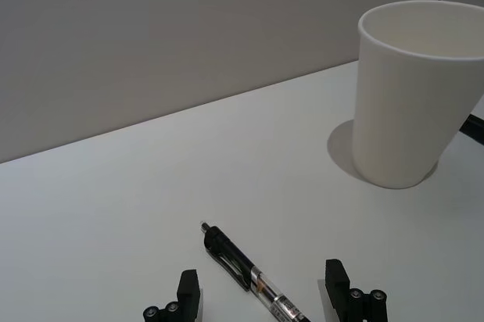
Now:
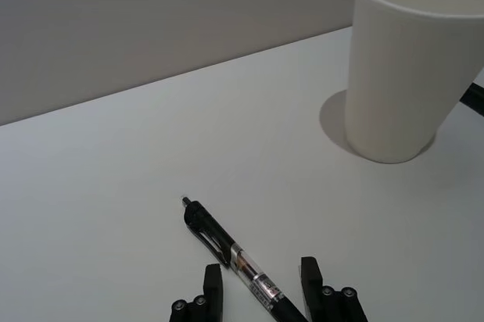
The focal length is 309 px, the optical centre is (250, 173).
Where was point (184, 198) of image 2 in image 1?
[203, 224]
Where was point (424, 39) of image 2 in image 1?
[424, 77]
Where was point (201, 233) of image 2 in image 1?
[221, 257]
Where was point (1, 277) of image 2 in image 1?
[30, 300]
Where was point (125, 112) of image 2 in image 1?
[144, 142]
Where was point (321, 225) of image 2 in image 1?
[335, 248]
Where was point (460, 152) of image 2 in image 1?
[463, 178]
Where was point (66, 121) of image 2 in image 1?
[89, 152]
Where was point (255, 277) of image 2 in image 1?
[275, 298]
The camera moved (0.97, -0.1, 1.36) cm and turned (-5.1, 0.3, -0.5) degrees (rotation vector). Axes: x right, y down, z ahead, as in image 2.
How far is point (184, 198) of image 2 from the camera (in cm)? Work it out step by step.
Same point in image 1: (203, 224)
Lens distortion: small
Corrected for the turn = (203, 224) rotated by (5.1, -0.3, 0.5) degrees = (202, 196)
Shift in x = 202 − 184 = 18 px
Pixels from centre = 202 − 250 = -48 px
Depth = (focal length × move right − pixels from centre × move ahead) / shift = (309 × 0.97 − (-48) × 1.36) / 18 = (299.73 − (-65.28)) / 18 = 365.01 / 18 = 20.3 cm
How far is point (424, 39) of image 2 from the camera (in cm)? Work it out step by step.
Same point in image 1: (424, 77)
Lens distortion: small
Corrected for the turn = (424, 77) rotated by (5.1, -0.3, 0.5) degrees = (428, 48)
Shift in y = 48 − 39 = 9 px, too small to triangulate
Estimated depth ≈ 14.4 cm
